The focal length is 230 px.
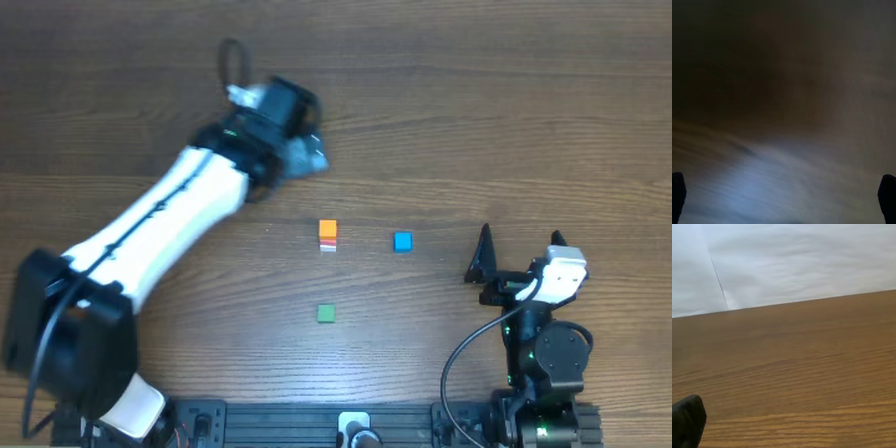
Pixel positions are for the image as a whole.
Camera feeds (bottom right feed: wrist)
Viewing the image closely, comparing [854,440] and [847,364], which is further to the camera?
[847,364]

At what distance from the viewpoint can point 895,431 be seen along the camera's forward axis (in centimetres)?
25.2

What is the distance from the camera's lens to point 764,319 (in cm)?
57.6

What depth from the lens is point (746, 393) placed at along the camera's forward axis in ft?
1.196

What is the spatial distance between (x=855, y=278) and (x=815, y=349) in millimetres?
275

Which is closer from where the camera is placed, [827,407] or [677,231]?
[827,407]

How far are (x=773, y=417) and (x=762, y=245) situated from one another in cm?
42.3

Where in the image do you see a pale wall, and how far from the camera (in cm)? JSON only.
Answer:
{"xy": [814, 255], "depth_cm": 56.7}

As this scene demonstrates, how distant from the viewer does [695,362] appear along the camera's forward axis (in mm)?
471

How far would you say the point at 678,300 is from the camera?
0.667 m

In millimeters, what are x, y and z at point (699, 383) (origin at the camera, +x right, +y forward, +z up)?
(-143, 410, -83)

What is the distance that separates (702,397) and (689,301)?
1.223 feet

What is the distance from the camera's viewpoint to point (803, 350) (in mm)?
432

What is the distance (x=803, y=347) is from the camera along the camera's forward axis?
440 mm

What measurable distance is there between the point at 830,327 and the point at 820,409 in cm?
22.5

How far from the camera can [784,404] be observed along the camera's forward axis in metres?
0.327

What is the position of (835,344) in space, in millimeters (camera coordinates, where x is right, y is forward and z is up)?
(100, 426, -17)

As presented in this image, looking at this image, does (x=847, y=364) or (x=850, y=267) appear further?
(x=850, y=267)
